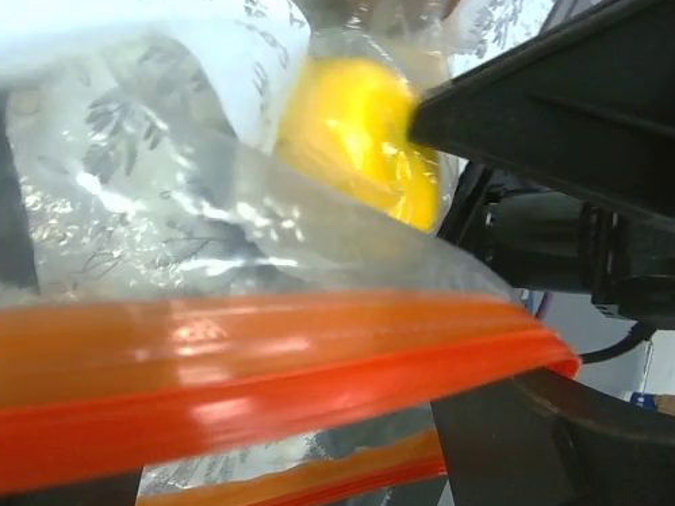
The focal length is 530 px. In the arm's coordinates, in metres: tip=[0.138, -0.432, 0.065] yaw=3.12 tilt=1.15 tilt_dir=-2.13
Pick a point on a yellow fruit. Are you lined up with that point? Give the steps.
Yellow fruit: pixel (349, 130)
Where the gripper would land if lowered vertically: (197, 310)
Gap right in the picture ~ 0.023 m
Gap up in the picture ~ 0.058 m
Picture right, in the arm's axes = (cos(yaw), sin(yaw)) = (cos(3.12), sin(3.12)) = (-1.000, 0.022)
Picture up, in the arm's axes = (-sin(yaw), cos(yaw)) = (-0.022, -1.000)
Move = gap right * picture right + gap up * picture up = 0.023 * (-1.000, 0.022) + 0.058 * (-0.022, -1.000) = (-0.024, -0.057) m
Target = tip + move = (0.138, -0.432) + (-0.024, -0.057) = (0.114, -0.489) m
Distance to move = sqrt((-0.024)**2 + (-0.057)**2) = 0.062 m
Lined up (within 0.02 m)? 0.062 >= 0.02, so no
